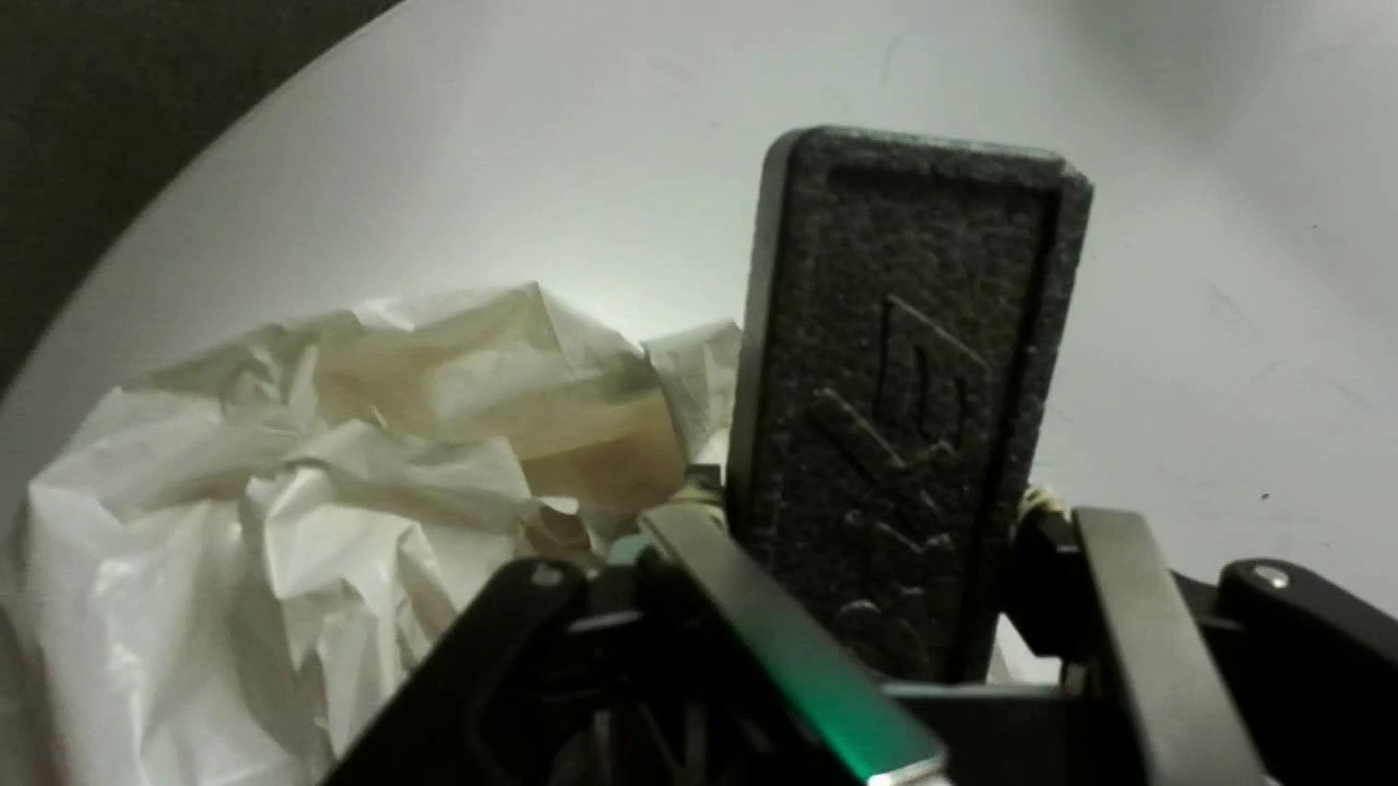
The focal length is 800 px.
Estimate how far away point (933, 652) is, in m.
0.138
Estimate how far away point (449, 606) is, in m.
0.211
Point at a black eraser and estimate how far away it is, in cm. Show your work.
Location: (907, 360)
Edge pixels: (739, 370), (1038, 429)
Apparent size = √((1038 − 739)² + (429 − 370)²) = 305 px
Actual size ≈ 4.9 cm
Distance = focal length × actual size ÷ apparent size = 800 × 4.9 ÷ 305 = 12.9 cm
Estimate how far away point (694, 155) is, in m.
0.256
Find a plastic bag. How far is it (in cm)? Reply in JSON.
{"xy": [350, 513], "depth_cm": 20.8}
